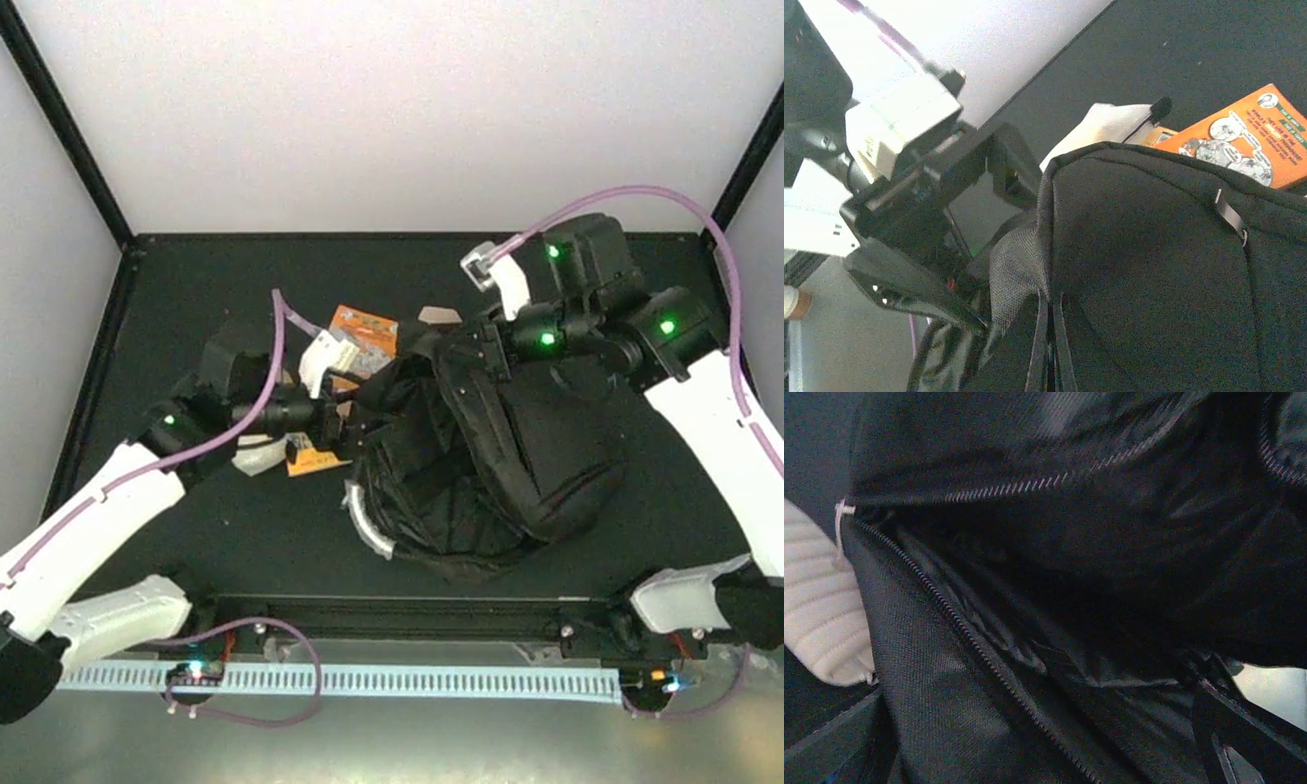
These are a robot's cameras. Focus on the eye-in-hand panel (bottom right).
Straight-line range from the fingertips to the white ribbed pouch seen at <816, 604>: 11.2 inches.
